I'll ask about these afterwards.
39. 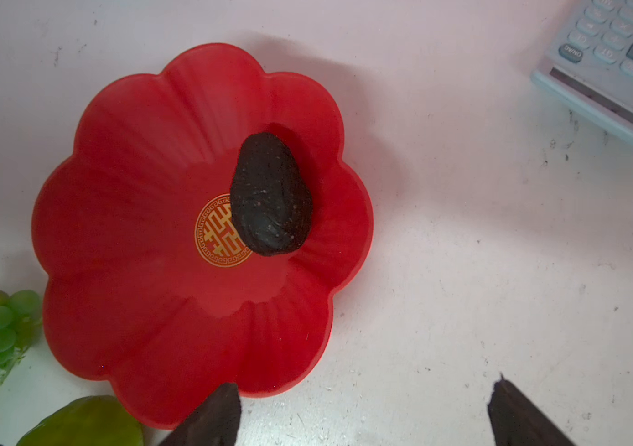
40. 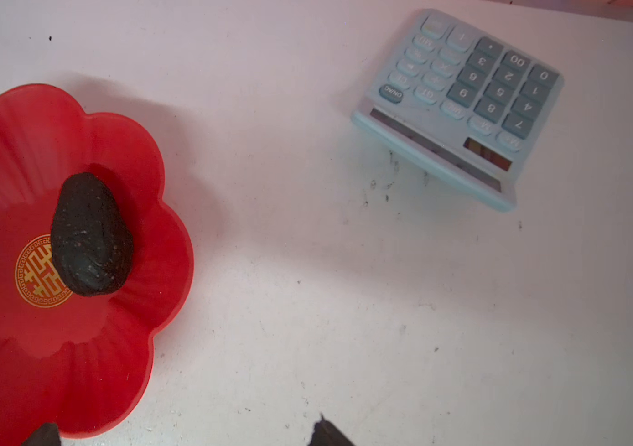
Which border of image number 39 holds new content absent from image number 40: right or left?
Left
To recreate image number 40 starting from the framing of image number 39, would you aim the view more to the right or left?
Right
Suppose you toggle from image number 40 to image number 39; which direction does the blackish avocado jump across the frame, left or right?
Right
